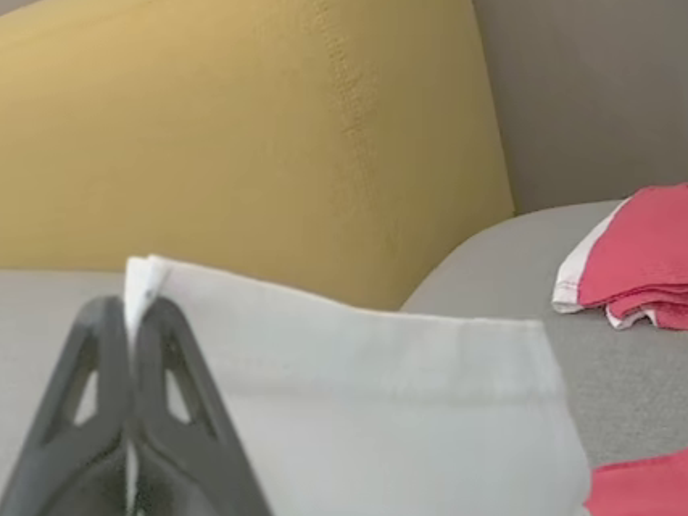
(1) whats closer to the camera pixel 58,282 or pixel 8,220
Answer in a sentence.
Solution: The closer one is pixel 58,282.
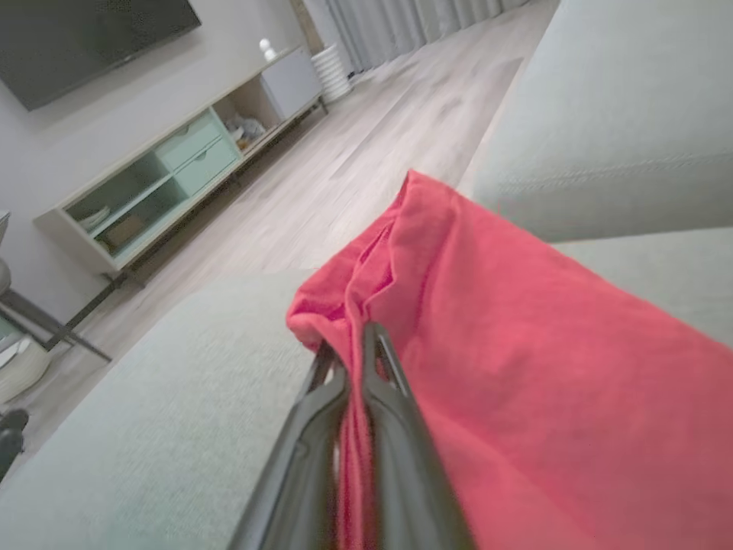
(2) whats closer to the camera pixel 46,54 or pixel 440,160
Answer in a sentence.
Solution: The closer one is pixel 440,160.
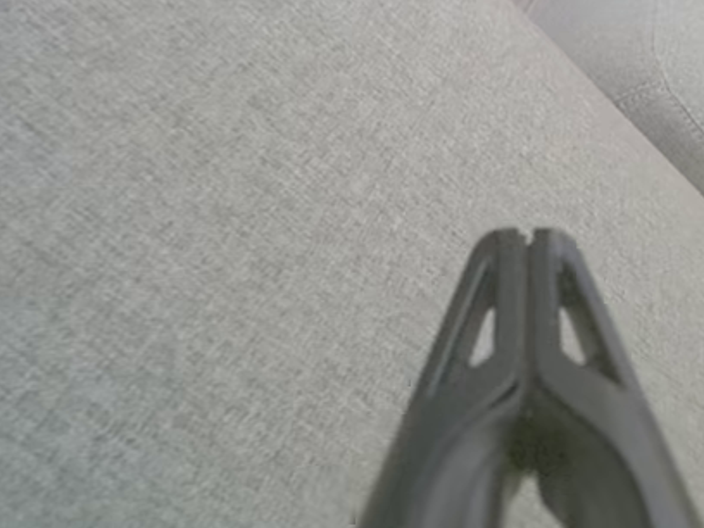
(3) whats closer to the camera pixel 38,218 or pixel 83,56
Answer in a sentence.
Solution: The closer one is pixel 38,218.
